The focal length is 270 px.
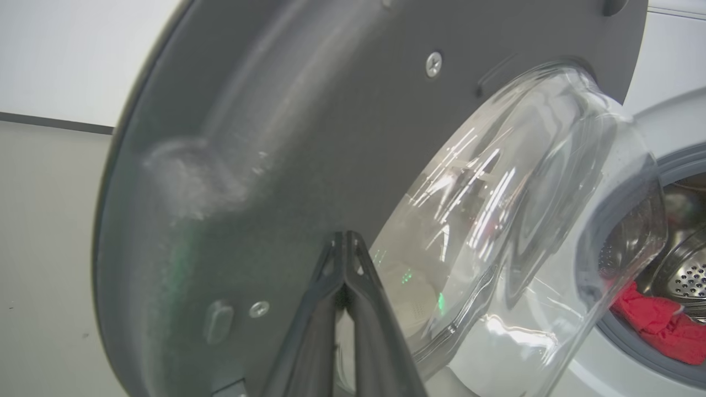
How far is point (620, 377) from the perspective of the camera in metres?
0.397
